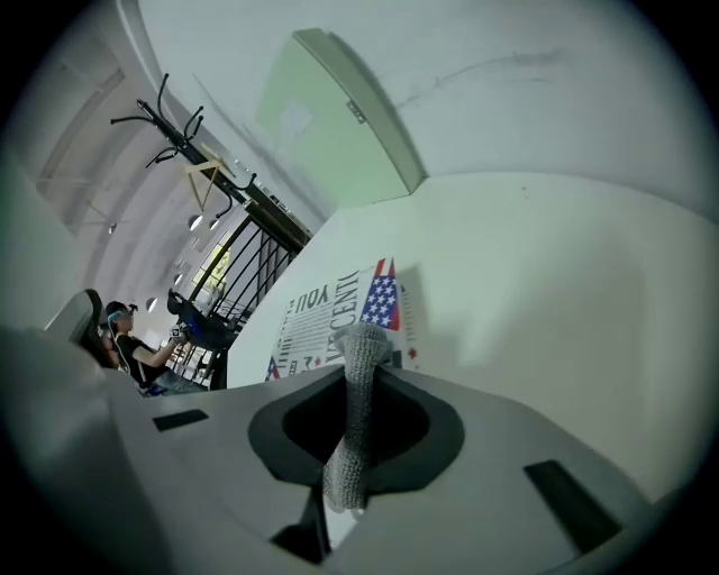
Q: Quick one: depth of point column 464, row 331? Give it in inches.
A: 4.5 inches
Q: Order point column 451, row 230 and the cloth @ column 349, row 438 by distance to the camera: which is closest? Write 'missing' for anything that's not in the picture.
A: the cloth @ column 349, row 438
Q: Need the farther of point column 379, row 289 and point column 340, row 243 from the camera.
A: point column 340, row 243
